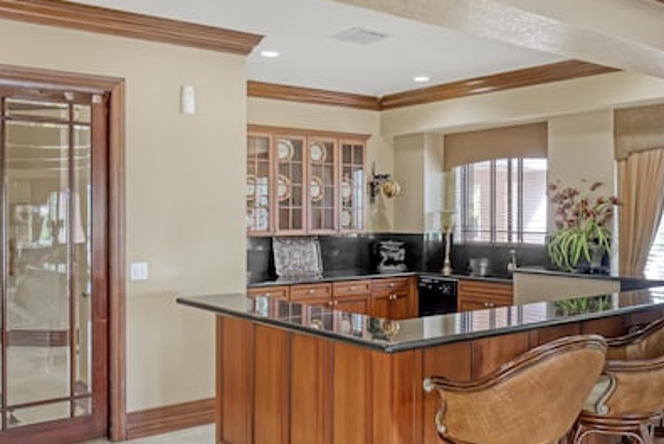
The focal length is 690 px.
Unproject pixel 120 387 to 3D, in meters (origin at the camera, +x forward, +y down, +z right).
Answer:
(4.46, 1.05, -1.35)

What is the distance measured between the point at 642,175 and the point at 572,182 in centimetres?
64

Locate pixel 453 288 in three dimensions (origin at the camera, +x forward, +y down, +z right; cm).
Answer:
(691, 66, 121)

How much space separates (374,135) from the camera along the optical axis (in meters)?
7.53

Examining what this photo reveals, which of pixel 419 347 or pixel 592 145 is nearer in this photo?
pixel 419 347

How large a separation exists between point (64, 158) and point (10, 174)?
32cm

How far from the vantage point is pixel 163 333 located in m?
4.62

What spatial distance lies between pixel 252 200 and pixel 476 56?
2480 millimetres

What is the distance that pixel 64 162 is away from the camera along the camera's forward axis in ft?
14.2

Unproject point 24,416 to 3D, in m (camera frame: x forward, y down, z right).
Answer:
(4.24, 1.17, -1.85)

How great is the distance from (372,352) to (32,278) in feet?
7.94

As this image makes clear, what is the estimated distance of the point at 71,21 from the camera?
4190 millimetres

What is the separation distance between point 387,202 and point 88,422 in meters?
4.17

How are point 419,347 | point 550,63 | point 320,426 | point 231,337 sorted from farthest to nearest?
point 550,63
point 231,337
point 320,426
point 419,347

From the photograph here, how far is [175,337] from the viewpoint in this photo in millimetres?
4676

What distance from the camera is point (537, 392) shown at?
2.49 m

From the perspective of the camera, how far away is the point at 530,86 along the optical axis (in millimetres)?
5996

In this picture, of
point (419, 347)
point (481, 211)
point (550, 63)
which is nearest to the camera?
point (419, 347)

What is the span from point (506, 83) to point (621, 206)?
4.80 ft

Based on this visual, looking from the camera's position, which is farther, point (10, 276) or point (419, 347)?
point (10, 276)

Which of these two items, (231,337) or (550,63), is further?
(550,63)

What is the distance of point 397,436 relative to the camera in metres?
2.85

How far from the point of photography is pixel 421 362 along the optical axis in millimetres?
2946
